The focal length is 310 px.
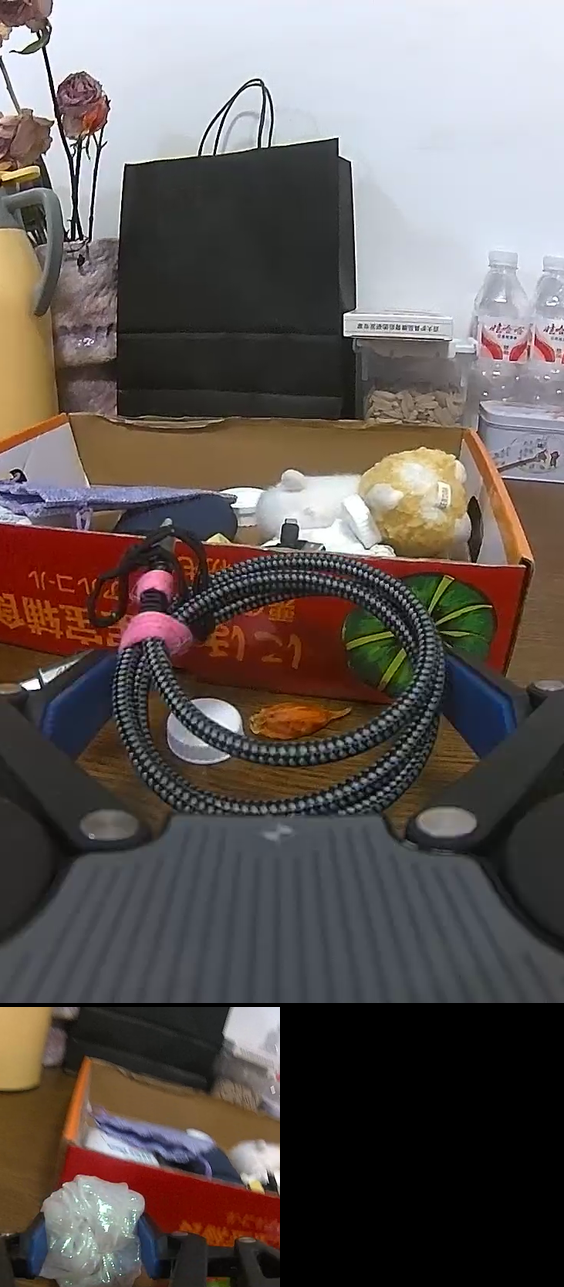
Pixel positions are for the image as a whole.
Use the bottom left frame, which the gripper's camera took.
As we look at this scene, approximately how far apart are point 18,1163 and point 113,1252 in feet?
0.56

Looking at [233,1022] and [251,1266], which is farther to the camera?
[233,1022]

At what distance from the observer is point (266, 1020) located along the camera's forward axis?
61.8 cm

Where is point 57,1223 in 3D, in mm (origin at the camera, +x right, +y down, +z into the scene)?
(-34, 33, 126)

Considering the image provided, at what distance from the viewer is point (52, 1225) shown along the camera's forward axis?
0.411 feet

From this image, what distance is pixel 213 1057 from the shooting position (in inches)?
21.00

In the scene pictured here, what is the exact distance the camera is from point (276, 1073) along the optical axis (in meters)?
0.62

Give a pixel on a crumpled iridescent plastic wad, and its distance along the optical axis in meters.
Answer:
[93, 1234], 0.126 meters

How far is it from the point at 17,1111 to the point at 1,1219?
18.5cm

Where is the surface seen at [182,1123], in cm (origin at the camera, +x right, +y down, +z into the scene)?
(5.8, -3.1, 42.2)

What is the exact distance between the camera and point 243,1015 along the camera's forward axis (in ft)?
2.01

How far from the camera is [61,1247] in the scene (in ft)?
0.40

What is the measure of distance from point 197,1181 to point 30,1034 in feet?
1.00

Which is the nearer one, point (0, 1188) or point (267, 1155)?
point (0, 1188)

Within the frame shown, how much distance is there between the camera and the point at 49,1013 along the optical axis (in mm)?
391

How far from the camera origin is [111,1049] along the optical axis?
52.5 cm

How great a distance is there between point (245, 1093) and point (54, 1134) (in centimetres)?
38.9
